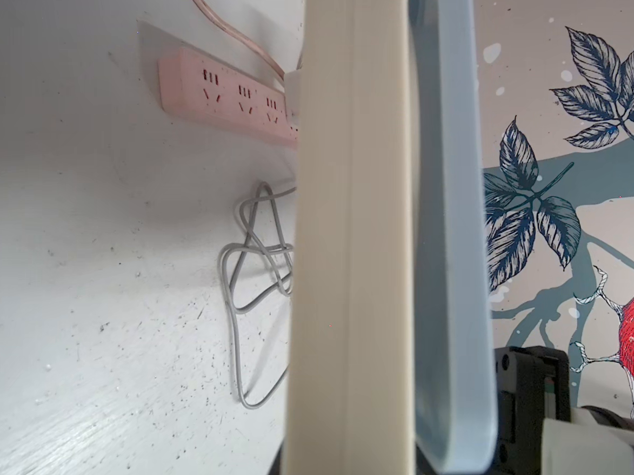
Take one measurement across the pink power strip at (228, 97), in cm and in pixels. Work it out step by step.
Actual size ≈ 5.1 cm
Edges: (219, 127), (237, 71)
Apparent size = √((237 − 219)² + (127 − 71)²) = 59 px
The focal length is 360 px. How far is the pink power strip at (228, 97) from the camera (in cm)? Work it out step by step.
Distance = focal length × actual size ÷ apparent size = 360 × 5.1 ÷ 59 = 31.1 cm
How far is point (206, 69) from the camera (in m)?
0.293
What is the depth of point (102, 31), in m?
0.245
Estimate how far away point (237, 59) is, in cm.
37.0
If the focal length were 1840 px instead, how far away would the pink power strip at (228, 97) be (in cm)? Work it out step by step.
Distance = focal length × actual size ÷ apparent size = 1840 × 5.1 ÷ 59 = 159.1 cm
